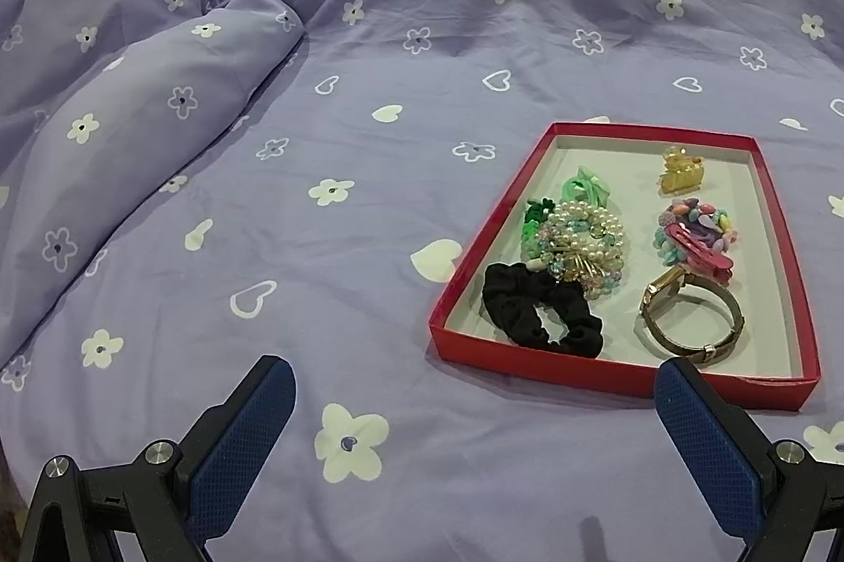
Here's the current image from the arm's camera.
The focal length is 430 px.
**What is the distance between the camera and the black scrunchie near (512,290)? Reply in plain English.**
Looking through the camera, the black scrunchie near (512,290) is about 26.2 cm away.

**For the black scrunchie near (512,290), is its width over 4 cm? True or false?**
True.

